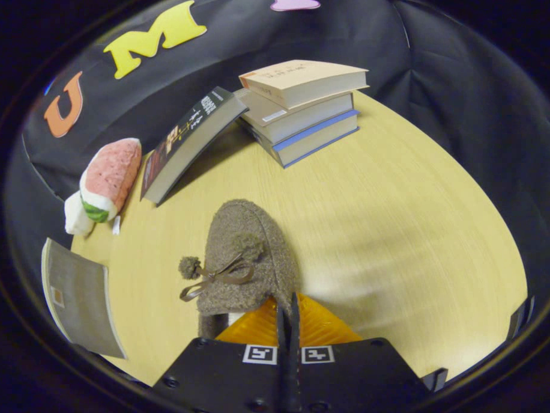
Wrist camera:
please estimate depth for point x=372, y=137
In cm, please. I'd say 28.5 cm.
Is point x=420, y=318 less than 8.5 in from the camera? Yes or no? Yes
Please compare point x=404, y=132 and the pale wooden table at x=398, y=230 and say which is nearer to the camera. I'd say the pale wooden table at x=398, y=230.
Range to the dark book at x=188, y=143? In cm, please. Around 28.3 cm.
